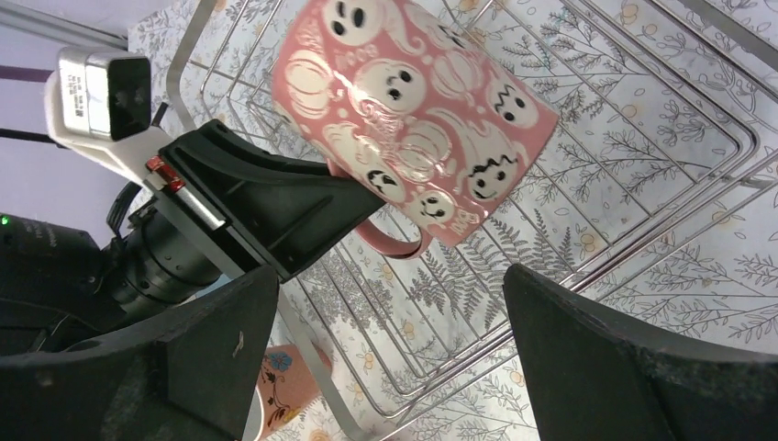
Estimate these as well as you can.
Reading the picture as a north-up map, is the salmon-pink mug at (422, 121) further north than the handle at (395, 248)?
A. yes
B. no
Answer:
A
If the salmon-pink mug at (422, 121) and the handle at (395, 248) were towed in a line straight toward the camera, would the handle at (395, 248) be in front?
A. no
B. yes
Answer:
A
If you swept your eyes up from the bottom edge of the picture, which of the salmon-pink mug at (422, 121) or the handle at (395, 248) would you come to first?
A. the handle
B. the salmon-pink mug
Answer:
A
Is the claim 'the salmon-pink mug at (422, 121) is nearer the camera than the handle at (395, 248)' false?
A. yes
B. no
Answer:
B
